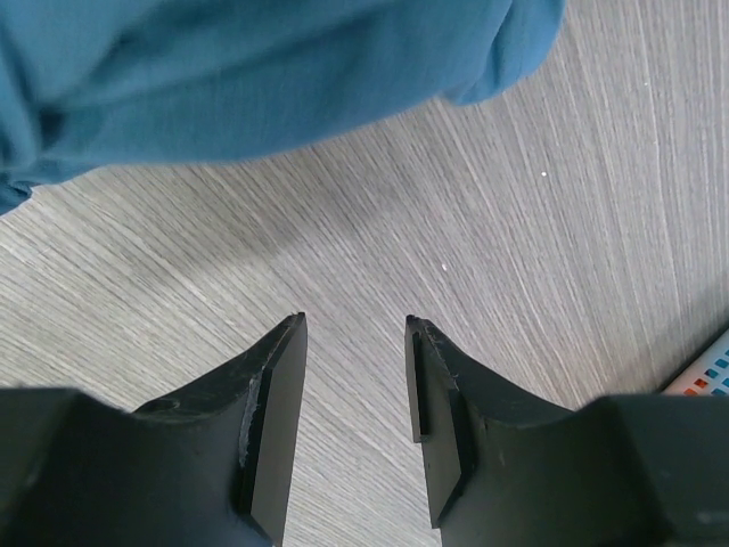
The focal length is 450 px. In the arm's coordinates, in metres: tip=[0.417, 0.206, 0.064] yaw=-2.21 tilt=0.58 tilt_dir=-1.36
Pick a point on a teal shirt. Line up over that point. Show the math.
Teal shirt: at (112, 80)
Where the gripper would land: (316, 272)
Error right in the picture ~ -0.060 m
Error up in the picture ~ 0.075 m
Picture right, in the arm's axes = (cos(yaw), sin(yaw)) = (cos(-2.21), sin(-2.21)) = (-0.597, -0.803)
Picture up, in the arm's axes = (-sin(yaw), cos(yaw)) = (0.803, -0.597)
Move = error right * picture right + error up * picture up = -0.060 * (-0.597, -0.803) + 0.075 * (0.803, -0.597) = (0.096, 0.003) m
Goal = tip + move = (0.417, 0.206) + (0.096, 0.003) = (0.513, 0.209) m
Distance to move = sqrt(0.096**2 + 0.003**2) = 0.096 m
Already lined up (within 0.02 m)? 0.096 >= 0.02, so no
